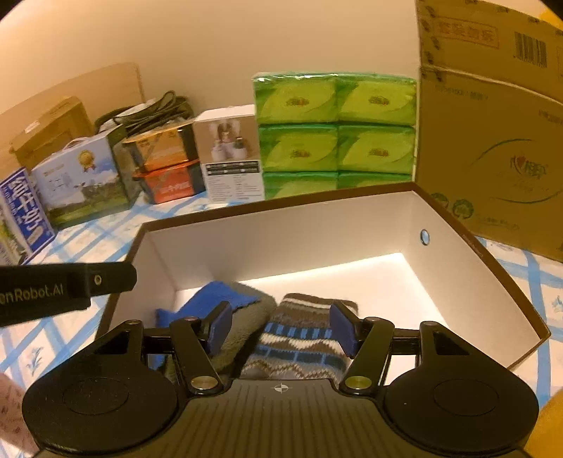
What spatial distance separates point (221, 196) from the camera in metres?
0.533

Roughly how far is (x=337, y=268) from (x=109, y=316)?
0.285 m

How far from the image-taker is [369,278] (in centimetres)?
33.7

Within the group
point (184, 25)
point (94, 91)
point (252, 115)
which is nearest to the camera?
point (252, 115)

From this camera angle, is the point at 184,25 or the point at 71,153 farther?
the point at 184,25

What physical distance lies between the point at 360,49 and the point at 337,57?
0.095 m

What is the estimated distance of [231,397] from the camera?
0.183 feet

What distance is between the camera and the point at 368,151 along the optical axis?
395 mm

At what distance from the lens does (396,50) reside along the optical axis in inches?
25.78

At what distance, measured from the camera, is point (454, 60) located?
241mm

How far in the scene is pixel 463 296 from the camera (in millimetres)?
227

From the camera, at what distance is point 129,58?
3.715 ft

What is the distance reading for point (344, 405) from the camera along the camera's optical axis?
0.053m

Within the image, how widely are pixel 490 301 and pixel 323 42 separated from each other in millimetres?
973

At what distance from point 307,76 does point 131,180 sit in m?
0.510

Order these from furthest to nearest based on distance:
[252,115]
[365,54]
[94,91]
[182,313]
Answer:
[94,91]
[365,54]
[252,115]
[182,313]

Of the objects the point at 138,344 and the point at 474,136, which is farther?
the point at 474,136

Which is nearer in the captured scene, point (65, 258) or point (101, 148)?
point (65, 258)

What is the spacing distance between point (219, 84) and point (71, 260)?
40.34 inches

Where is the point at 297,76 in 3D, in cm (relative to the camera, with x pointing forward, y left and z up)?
(35.0, -2.5, 25.9)

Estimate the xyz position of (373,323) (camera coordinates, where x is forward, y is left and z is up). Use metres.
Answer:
(0.099, -0.038, -0.033)

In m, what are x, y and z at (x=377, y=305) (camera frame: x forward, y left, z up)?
(0.301, -0.117, -0.077)

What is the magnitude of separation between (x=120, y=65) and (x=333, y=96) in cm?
153.3
